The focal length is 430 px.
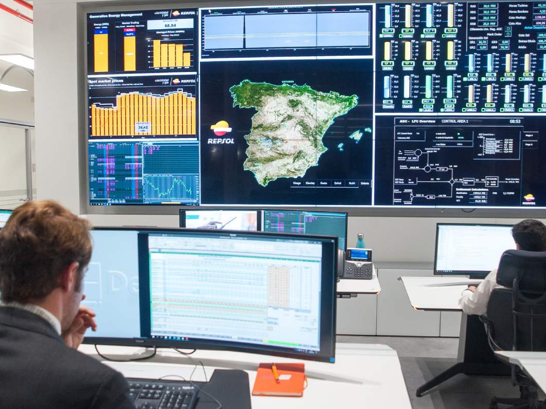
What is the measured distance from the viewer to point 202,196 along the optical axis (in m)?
3.86

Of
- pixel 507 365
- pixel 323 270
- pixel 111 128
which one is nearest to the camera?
pixel 323 270

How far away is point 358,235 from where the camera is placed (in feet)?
11.1

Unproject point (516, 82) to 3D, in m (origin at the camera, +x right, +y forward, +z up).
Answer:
(2.00, 3.34, 1.01)

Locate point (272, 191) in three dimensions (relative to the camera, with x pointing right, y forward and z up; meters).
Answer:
(0.00, 3.78, 0.12)

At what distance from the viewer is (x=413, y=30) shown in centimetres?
347

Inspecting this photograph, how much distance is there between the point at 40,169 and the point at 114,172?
0.71 m

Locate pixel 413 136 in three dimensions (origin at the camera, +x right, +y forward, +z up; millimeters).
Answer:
(1194, 3514, 579)

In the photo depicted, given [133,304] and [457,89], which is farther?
[457,89]

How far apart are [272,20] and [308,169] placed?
4.30 ft

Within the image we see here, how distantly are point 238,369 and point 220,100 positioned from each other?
285cm

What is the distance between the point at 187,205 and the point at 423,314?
7.43 feet

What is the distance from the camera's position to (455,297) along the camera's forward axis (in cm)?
255

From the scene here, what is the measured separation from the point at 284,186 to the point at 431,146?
1303 mm

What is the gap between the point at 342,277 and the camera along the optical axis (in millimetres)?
2942

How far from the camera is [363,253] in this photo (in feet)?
10.2

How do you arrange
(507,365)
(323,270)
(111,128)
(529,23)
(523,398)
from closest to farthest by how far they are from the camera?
(323,270) → (523,398) → (507,365) → (529,23) → (111,128)

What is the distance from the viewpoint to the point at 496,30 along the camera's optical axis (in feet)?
11.0

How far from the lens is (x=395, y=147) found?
11.7ft

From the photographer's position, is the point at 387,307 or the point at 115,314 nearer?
the point at 115,314

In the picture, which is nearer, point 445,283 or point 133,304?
point 133,304

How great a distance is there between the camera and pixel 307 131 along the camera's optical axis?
3.68 meters

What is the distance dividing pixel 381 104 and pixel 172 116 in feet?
6.02
